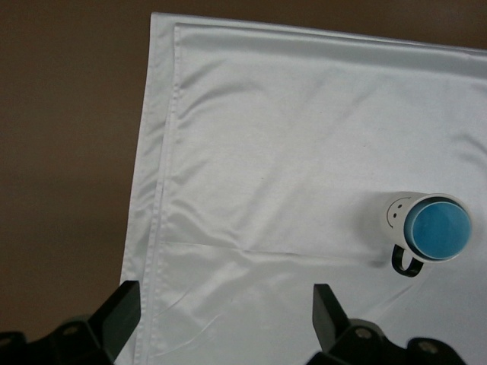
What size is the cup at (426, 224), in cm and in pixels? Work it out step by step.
Actual size: about 9.4 cm
Endpoints: (418, 192), (437, 262)
Apparent size = sqrt((437 - 418)^2 + (262 - 192)^2) = 73 px
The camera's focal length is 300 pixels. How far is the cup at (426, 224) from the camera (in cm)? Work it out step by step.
Depth = focal length * actual size / apparent size = 300 * 9.4 / 73 = 38.6 cm
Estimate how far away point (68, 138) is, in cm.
50.3
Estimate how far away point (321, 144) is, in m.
0.472
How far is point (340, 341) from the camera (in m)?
0.102
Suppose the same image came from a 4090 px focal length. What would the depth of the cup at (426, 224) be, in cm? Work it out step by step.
Depth = focal length * actual size / apparent size = 4090 * 9.4 / 73 = 526.7 cm
